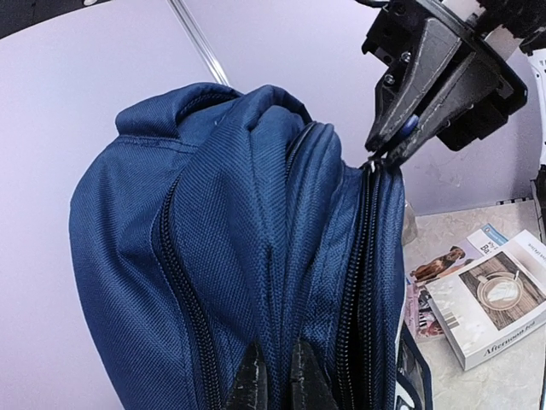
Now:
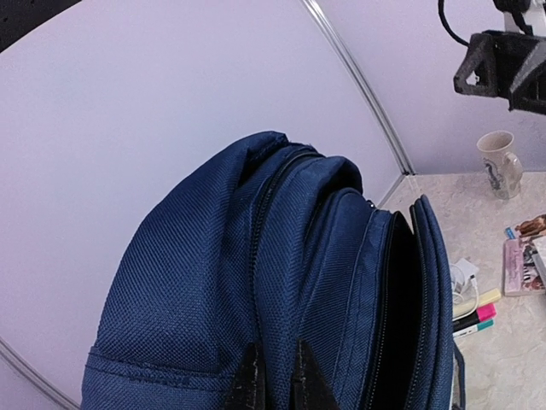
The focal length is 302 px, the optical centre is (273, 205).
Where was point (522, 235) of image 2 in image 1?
[418, 280]
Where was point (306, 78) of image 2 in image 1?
hidden
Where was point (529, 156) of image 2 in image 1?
[428, 200]
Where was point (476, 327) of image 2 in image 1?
hidden
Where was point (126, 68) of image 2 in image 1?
[21, 118]
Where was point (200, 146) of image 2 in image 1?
hidden
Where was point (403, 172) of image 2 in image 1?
hidden
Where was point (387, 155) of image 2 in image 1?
hidden
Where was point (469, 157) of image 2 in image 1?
hidden
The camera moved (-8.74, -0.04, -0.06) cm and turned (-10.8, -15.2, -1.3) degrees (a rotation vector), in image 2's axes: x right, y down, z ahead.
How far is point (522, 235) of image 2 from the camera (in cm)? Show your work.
Match in image 1: (418, 280)
Lens distortion: too large to triangulate
Depth by eye ≈ 46.1 cm
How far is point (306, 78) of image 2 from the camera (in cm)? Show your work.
Match in image 1: hidden, so can't triangulate
Depth by eye ≈ 80.5 cm
